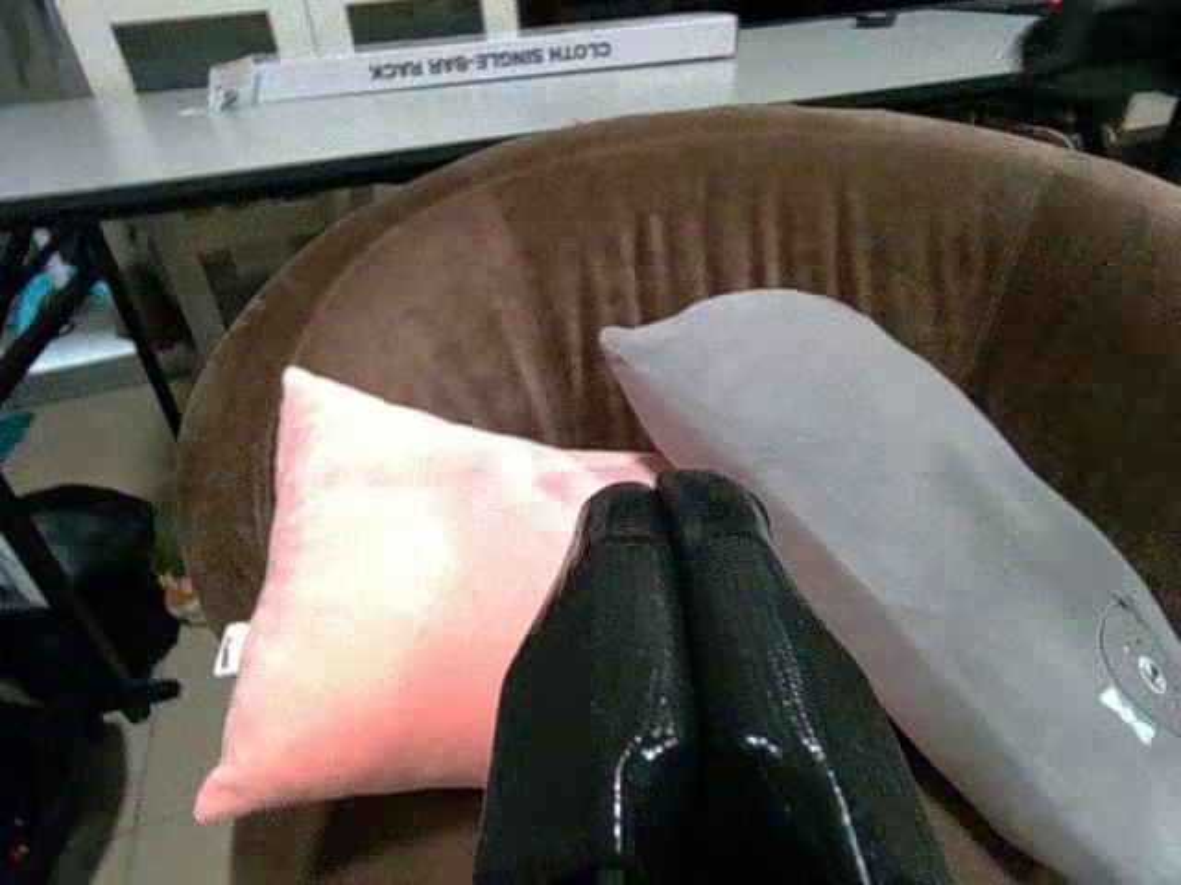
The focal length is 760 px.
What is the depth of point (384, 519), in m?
0.451
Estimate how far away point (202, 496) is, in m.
0.515
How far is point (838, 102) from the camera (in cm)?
81.5
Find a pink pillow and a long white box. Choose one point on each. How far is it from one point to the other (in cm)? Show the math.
Pink pillow: pixel (406, 627), depth ≈ 43.6 cm
Long white box: pixel (480, 56), depth ≈ 102.7 cm
Gap across the image ≈ 63.3 cm
Depth gap = 102.7 − 43.6 = 59.1 cm
Distance = √(gap across the image² + depth gap²) = √(63.3² + 59.1²) = 86.6 cm
